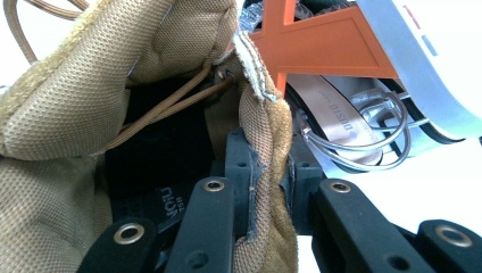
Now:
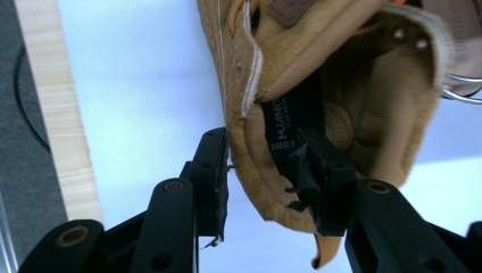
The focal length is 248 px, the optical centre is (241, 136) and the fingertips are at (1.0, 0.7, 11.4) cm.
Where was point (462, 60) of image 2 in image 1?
[354, 137]
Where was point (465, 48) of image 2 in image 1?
[351, 127]
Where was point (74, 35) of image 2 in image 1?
out of view
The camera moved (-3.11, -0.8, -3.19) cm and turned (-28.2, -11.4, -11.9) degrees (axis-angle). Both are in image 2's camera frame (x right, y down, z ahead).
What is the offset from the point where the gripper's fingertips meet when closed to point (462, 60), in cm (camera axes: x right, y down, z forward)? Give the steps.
Match in image 1: (354, 137)
Lens distortion: small
With the camera's turn undone = (354, 137) rotated by (28.2, 11.4, 11.9) degrees = (450, 34)
Shift in y = 34 - 60 = -26 px
Pixels from centre = 34 - 136 = -102 px
Depth = (focal length * move down - pixels from centre * move ahead) / shift = (248 * (-0.8) - (-102) * (-3.19)) / (-26) = (-198.4 - 325.38) / (-26) = -523.78 / (-26) = 20.1 cm
Right of the camera: about 18.1 cm
Down from the camera: about -6.2 cm
Offset = (right, down, depth) - fingertips = (18.1, -6.2, 20.1) - (1.0, 0.7, 11.4) = (17.1, -6.9, 8.7) cm
If I closed now, would that point be between the fingertips? no
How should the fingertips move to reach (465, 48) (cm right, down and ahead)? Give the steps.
Match in image 1: (351, 127)
Lens distortion: small
With the camera's turn undone = (351, 127) rotated by (28.2, 11.4, 11.9) degrees = (453, 19)
Shift in y = 19 - 48 = -29 px
Pixels from centre = 19 - 136 = -117 px
Depth = (focal length * move down - pixels from centre * move ahead) / shift = (248 * (-0.8) - (-117) * (-3.19)) / (-29) = (-198.4 - 373.23) / (-29) = -571.63 / (-29) = 19.7 cm
Right of the camera: about 18.0 cm
Down from the camera: about -7.1 cm
Offset = (right, down, depth) - fingertips = (18.0, -7.1, 19.7) - (1.0, 0.7, 11.4) = (17.0, -7.8, 8.3) cm
If I closed now, would that point be between the fingertips? no
